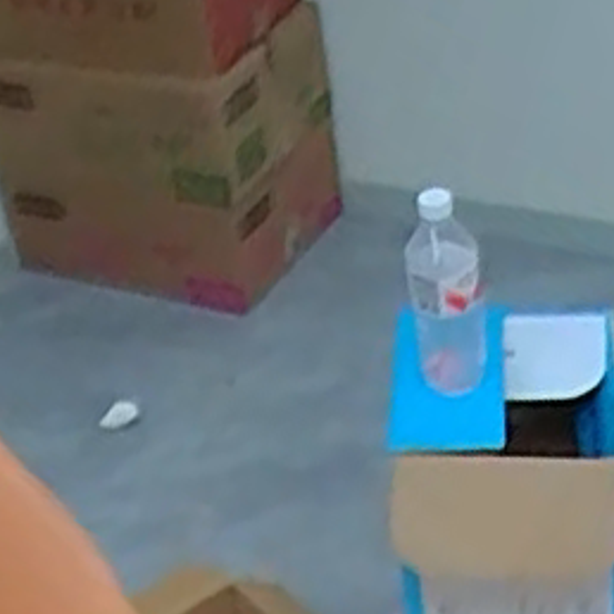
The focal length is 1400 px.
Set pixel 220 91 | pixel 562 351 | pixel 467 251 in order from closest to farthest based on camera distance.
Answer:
pixel 467 251 → pixel 562 351 → pixel 220 91

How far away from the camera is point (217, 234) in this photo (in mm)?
1928

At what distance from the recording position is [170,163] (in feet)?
6.08

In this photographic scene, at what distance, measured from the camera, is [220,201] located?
6.232 ft

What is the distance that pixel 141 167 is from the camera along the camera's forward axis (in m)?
1.88

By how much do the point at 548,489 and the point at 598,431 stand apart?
12.0 cm

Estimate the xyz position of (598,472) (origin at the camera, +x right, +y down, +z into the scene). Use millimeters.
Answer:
(254, 145, 1209)

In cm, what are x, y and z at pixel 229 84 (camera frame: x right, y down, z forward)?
(-9.7, -28.2, 179.4)

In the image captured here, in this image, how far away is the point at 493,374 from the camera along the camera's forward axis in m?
1.33

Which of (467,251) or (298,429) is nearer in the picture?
(467,251)

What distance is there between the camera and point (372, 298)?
1769 mm

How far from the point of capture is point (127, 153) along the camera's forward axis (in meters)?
1.87

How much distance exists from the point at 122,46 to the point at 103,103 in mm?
105

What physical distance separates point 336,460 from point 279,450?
8.0 cm

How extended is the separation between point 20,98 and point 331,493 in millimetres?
674

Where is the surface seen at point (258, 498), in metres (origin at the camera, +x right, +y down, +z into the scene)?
(-0.061, 0.243, 1.798)

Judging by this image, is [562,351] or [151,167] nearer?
[562,351]

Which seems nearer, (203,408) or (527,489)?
(527,489)

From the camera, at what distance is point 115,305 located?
77.75 inches

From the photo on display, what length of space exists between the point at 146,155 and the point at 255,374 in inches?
12.61

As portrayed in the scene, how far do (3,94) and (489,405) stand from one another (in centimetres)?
92.1

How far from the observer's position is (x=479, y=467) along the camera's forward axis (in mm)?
1260

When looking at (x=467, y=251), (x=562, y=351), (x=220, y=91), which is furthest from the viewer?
(x=220, y=91)
